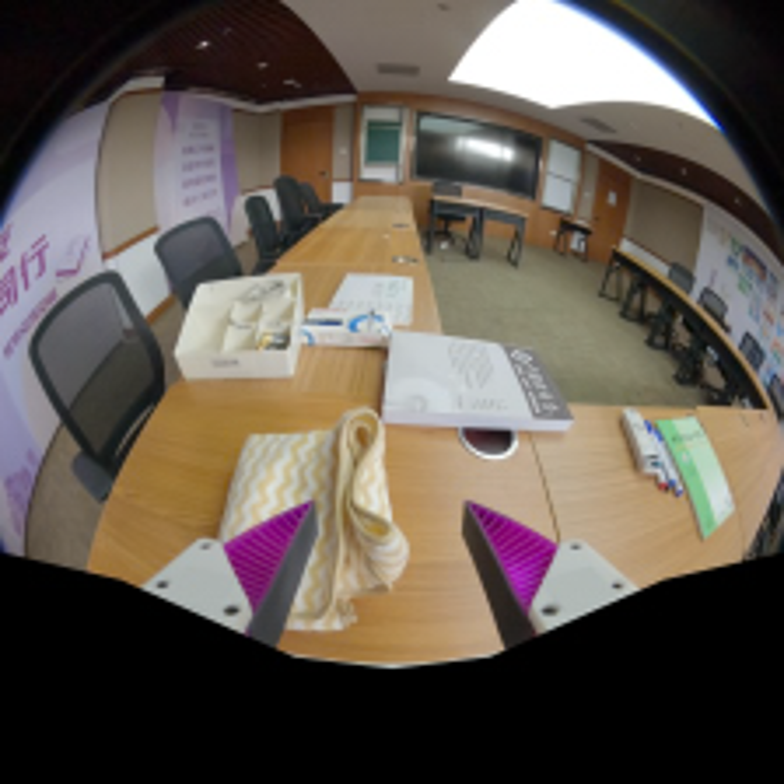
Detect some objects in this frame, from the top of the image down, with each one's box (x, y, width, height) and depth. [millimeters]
large black screen: [413, 112, 129, 88], 3892 mm
wooden door: [588, 158, 42, 104], 3810 mm
black mesh office chair: [273, 175, 45, 73], 1939 mm
black mesh office chair: [298, 182, 45, 38], 2535 mm
black mesh office chair: [245, 196, 39, 80], 1424 mm
black mesh office chair: [154, 217, 88, 91], 1009 mm
white storage box: [175, 273, 129, 105], 493 mm
thick white book: [382, 332, 192, 98], 448 mm

